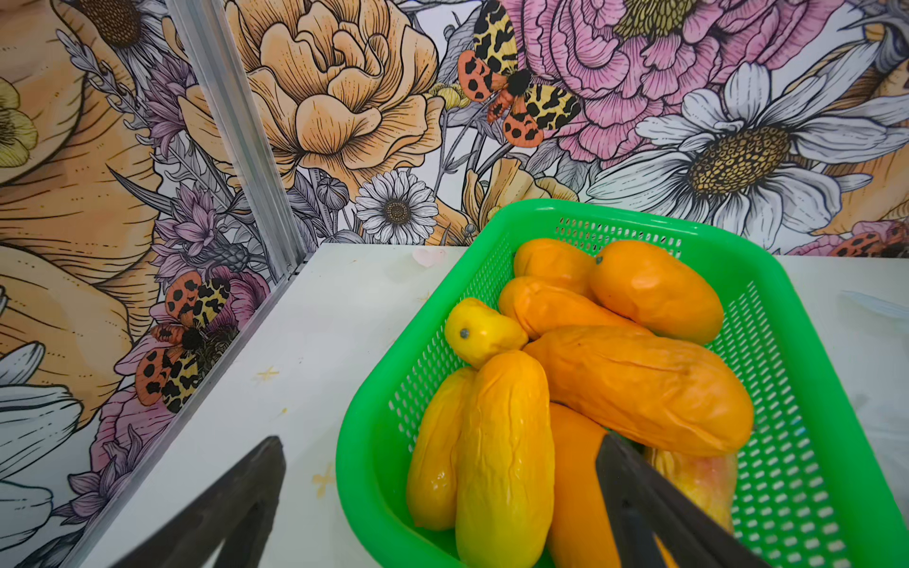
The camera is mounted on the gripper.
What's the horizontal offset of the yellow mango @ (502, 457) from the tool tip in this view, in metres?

0.031 m right

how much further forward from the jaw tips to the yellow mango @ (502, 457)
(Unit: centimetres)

Roughly 5.2 cm

